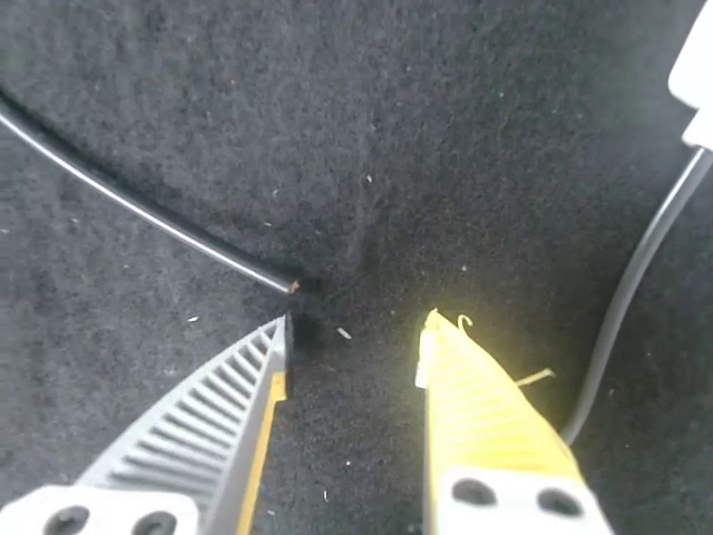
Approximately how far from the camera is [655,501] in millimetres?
142

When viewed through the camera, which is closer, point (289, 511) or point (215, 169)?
point (215, 169)

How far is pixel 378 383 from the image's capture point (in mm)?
128

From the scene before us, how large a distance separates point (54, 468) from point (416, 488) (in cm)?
9.4

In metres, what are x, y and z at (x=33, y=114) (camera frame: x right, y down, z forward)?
(-0.065, -0.031, 0.107)

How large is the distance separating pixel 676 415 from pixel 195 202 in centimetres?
13.5

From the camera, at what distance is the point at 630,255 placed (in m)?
0.123

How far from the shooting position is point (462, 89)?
0.366ft

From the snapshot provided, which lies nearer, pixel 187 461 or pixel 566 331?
pixel 187 461

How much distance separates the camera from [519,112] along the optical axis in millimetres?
113

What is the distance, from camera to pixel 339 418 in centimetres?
13.0

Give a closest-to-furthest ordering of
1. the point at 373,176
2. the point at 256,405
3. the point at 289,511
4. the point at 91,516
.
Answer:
1. the point at 91,516
2. the point at 256,405
3. the point at 373,176
4. the point at 289,511

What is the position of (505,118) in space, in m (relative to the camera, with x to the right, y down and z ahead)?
(0.036, -0.032, 0.114)

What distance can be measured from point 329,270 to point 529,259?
0.048 meters

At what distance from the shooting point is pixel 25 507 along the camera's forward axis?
0.067 m

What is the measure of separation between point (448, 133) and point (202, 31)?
0.057 metres

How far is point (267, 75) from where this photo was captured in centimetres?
10.8

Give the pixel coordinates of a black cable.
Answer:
(292, 288)
